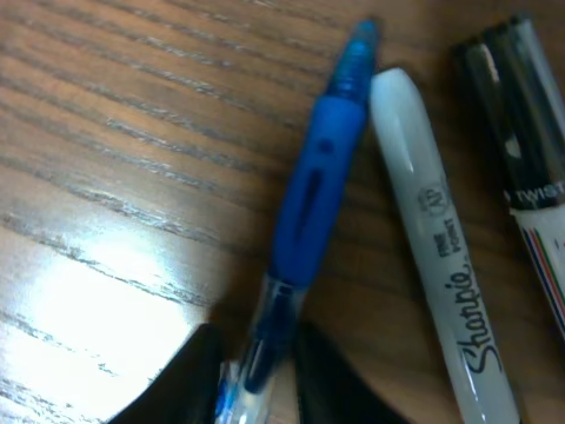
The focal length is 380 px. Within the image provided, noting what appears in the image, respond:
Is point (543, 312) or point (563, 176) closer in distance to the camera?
point (563, 176)

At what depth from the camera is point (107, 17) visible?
8.3cm

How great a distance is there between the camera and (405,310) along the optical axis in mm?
99

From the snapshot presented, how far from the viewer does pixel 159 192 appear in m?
0.091

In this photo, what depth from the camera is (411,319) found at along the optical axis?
0.099 metres

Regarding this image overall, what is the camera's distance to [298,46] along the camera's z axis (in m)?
0.087

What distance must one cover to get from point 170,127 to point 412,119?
0.055m

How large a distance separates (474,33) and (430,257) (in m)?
0.051

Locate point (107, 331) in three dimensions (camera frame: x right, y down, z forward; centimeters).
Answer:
(-4.6, 3.1, 9.6)

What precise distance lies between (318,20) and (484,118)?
0.137ft

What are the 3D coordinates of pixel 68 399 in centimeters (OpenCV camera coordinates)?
(-5.8, 5.1, 9.9)

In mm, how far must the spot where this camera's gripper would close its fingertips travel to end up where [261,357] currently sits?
3

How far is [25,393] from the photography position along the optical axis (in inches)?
3.86

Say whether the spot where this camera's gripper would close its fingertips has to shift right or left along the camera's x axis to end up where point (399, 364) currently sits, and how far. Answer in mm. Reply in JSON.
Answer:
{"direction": "right", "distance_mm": 38}

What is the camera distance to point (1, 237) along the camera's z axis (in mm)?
91

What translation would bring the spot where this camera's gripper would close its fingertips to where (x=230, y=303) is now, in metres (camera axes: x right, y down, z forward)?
(-0.006, -0.011, 0.002)

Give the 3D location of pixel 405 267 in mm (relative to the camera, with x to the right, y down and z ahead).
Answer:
(30, 14, 97)

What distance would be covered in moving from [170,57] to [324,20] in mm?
36

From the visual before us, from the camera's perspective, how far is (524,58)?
77 mm

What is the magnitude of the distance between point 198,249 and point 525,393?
3.67 inches

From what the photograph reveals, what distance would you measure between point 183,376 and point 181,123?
0.055 meters

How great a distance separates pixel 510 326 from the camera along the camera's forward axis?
0.331ft
